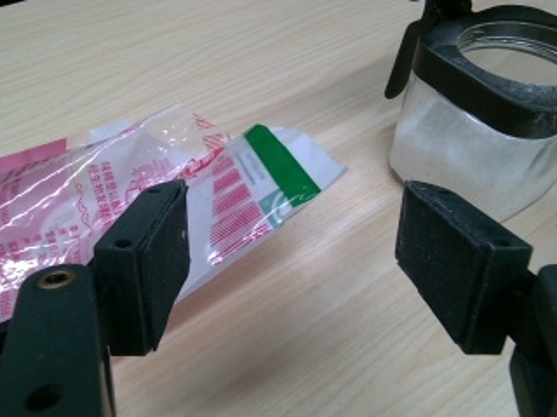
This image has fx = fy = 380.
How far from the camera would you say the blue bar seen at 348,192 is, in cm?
I'd need a view that shows the blue bar, and this one doesn't.
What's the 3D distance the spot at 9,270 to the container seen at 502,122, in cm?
~21.6 cm
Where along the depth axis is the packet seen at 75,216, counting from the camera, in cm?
~17.8 cm
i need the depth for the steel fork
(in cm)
The camera can't see the steel fork from here.
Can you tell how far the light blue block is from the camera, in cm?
I don't see a light blue block.
